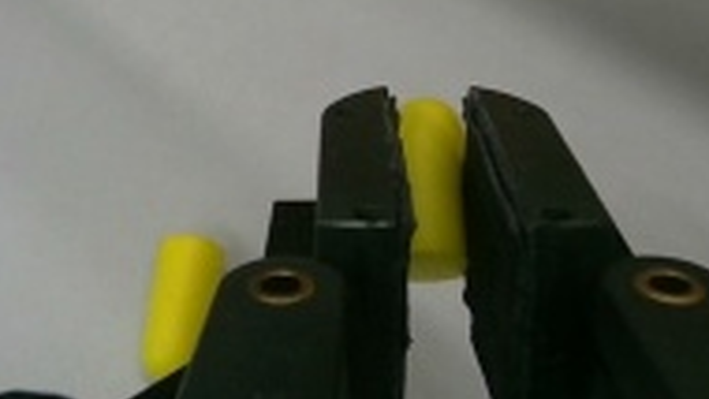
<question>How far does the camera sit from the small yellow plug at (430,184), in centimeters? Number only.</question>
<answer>9.6</answer>
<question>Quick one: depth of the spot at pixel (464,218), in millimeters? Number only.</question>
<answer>95</answer>
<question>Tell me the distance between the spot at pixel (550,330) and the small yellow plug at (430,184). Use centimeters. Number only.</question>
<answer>2.5</answer>
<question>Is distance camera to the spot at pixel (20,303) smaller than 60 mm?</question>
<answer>No</answer>
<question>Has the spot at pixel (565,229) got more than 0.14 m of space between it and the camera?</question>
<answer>No</answer>
